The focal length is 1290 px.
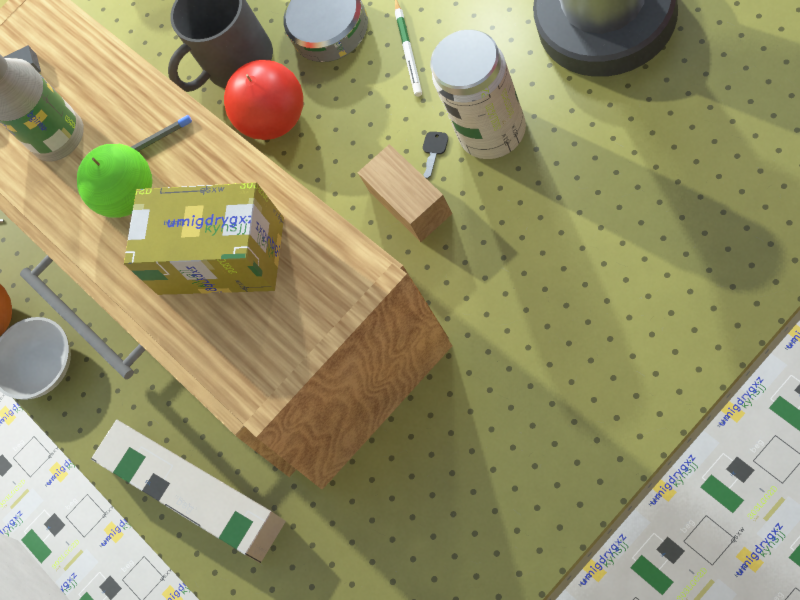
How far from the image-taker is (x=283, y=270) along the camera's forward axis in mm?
1074

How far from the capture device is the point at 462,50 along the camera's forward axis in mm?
1154

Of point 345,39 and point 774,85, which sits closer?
point 774,85

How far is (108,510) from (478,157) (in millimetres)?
1186

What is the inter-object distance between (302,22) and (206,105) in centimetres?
13.7

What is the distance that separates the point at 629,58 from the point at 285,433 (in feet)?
1.624

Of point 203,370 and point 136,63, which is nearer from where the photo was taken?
point 203,370

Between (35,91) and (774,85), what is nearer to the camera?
(35,91)

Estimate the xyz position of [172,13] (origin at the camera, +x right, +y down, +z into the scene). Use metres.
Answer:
(-0.233, -0.293, 1.315)

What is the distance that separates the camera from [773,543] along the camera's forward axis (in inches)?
73.65

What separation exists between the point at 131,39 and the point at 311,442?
0.577 meters

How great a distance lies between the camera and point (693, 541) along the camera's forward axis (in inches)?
74.85

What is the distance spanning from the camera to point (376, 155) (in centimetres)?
124.4

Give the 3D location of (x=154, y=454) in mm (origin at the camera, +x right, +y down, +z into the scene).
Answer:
(-226, 142, 1185)

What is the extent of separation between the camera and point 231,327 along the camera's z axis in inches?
41.98

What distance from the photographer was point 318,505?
116.6 cm

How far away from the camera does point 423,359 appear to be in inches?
45.79
